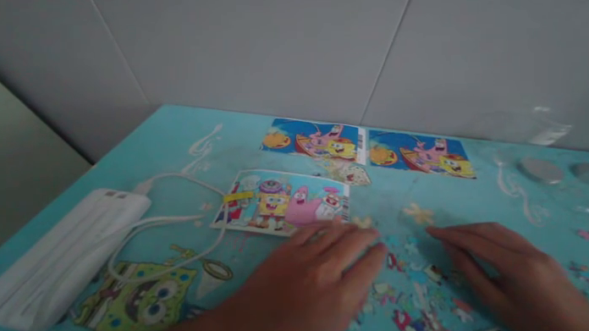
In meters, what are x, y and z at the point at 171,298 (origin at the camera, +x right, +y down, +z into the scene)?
(-0.113, 0.158, 0.279)

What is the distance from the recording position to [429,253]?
0.314 metres

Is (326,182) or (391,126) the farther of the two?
(391,126)

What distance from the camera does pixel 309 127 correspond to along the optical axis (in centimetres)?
44.5

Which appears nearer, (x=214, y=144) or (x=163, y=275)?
(x=163, y=275)

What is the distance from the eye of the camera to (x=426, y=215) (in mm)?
345

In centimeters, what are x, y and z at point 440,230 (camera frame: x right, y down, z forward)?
(14.7, 8.4, 28.4)

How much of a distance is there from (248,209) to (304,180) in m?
0.084

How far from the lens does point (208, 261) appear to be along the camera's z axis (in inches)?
11.80

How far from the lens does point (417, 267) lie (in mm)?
304

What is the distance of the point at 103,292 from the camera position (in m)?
0.280

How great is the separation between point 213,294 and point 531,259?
0.904 ft

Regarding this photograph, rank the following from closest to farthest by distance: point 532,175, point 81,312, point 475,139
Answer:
point 81,312 → point 532,175 → point 475,139

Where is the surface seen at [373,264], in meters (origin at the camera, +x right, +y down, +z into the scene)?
(0.066, 0.107, 0.245)

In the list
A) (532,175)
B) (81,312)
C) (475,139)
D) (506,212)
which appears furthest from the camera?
(475,139)

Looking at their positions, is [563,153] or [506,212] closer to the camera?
[506,212]

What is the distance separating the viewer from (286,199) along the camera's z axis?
33.5cm

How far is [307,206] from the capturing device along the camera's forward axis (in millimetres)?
331

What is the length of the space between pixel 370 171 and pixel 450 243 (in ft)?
0.489

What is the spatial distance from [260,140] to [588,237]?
17.77 inches

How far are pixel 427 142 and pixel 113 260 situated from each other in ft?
1.509

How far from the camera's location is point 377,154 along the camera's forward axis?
16.13 inches

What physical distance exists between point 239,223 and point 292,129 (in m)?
0.218
